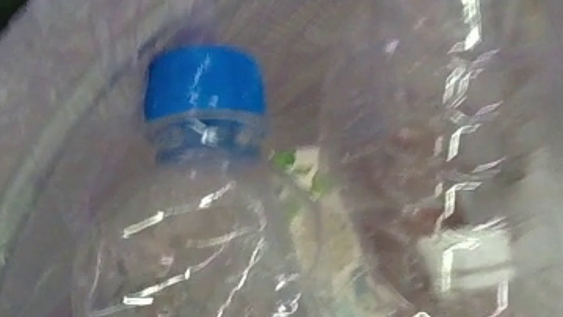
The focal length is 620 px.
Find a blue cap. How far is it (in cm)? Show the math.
Position in the image: (190, 79)
Edge pixels: (148, 84), (260, 78)
Size in pixels = √((260 - 148)² + (84 - 78)²) = 112 px
Actual size ≈ 2.8 cm
Distance = focal length · actual size / size in pixels = 620 · 2.8 / 112 = 15.5 cm
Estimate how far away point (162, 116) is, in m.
0.15
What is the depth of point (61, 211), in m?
0.14
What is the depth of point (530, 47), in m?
0.20
